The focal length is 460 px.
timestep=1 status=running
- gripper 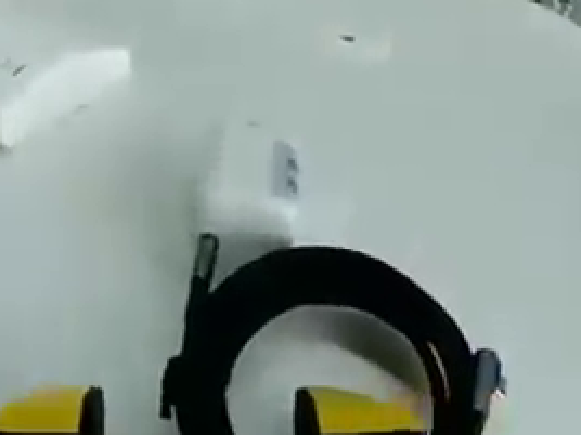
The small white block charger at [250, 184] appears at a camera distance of 15 cm.
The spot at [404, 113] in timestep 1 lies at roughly 28 cm from the camera.
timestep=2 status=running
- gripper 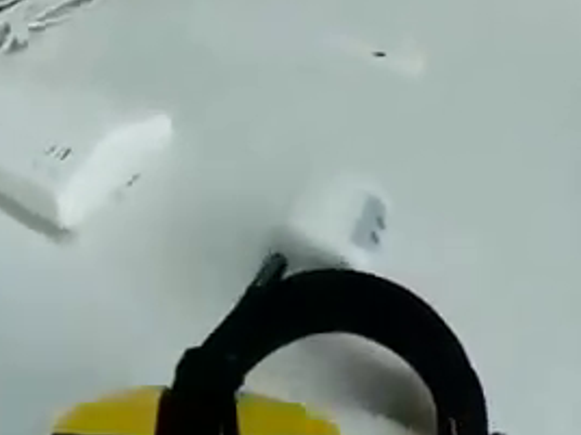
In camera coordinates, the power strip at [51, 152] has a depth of 22 cm.
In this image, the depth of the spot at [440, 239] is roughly 21 cm.
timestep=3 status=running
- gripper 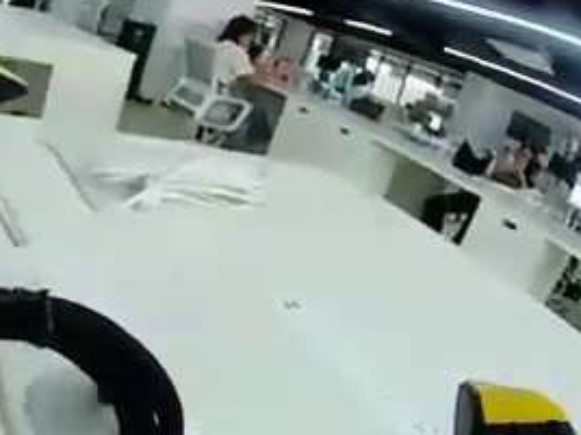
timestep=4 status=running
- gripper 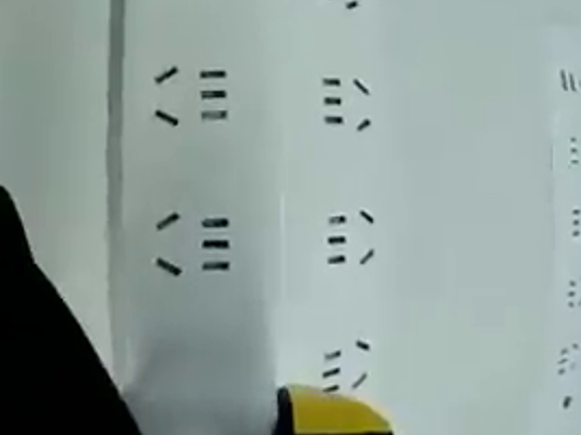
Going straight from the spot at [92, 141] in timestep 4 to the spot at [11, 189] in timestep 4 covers 4 cm.
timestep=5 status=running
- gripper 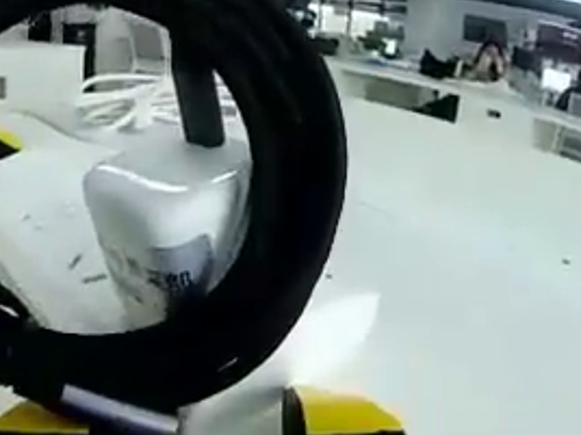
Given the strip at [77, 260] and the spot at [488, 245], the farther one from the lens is the spot at [488, 245].
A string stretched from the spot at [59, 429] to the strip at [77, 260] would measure 9 cm.
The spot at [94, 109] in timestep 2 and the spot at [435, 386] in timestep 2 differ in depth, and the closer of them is the spot at [435, 386] in timestep 2.
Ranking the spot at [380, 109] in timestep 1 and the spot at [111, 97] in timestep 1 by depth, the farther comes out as the spot at [380, 109] in timestep 1.
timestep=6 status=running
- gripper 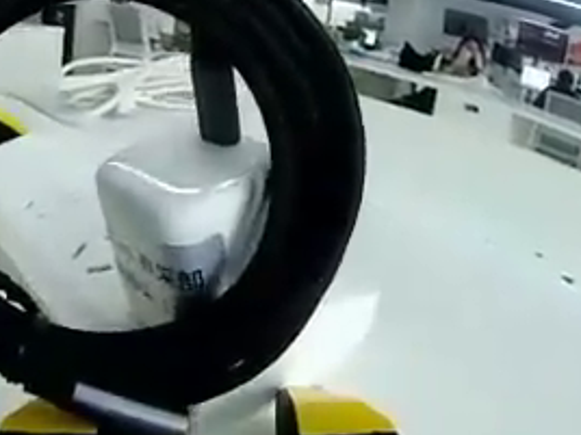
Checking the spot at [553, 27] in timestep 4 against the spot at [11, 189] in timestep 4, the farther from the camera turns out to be the spot at [553, 27] in timestep 4.
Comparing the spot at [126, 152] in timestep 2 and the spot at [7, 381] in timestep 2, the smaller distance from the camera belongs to the spot at [7, 381] in timestep 2.
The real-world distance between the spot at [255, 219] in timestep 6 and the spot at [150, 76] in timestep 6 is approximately 41 cm.
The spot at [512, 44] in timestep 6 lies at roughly 433 cm from the camera.
